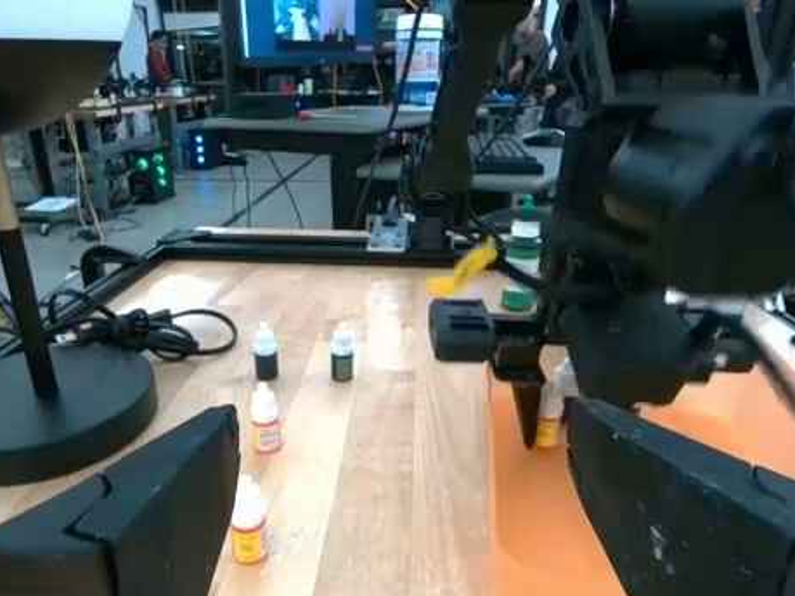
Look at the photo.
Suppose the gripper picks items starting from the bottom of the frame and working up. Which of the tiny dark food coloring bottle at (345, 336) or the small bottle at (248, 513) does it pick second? The tiny dark food coloring bottle.
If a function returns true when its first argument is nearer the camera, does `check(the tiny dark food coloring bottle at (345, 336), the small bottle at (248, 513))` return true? No.
